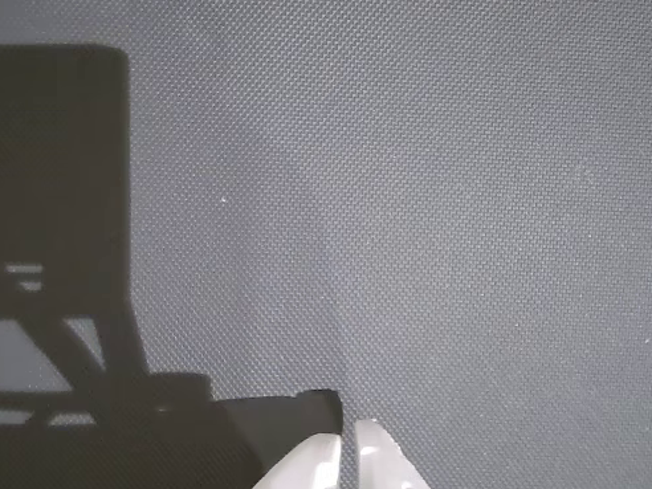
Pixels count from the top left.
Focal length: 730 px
Looking through the camera, the point at x=434, y=282 is about 13.1 cm away.
Measured from the camera, the point at x=490, y=61 is 12.9 cm away.
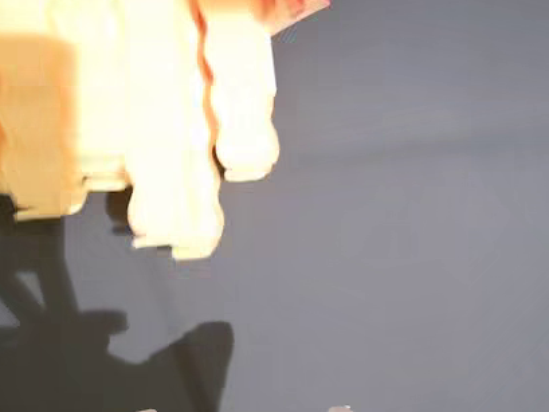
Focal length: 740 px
Looking through the camera, the point at x=42, y=256 is about 16.9 cm away.
Measured from the camera, the point at x=546, y=142 is 16.6 cm away.
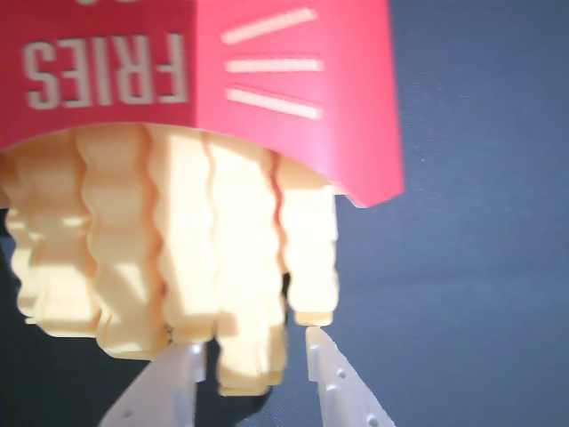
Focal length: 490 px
Looking through the camera, the point at x=439, y=237 is about 14.1 cm away.
Measured from the camera, the point at x=479, y=318 is 14.5 cm away.
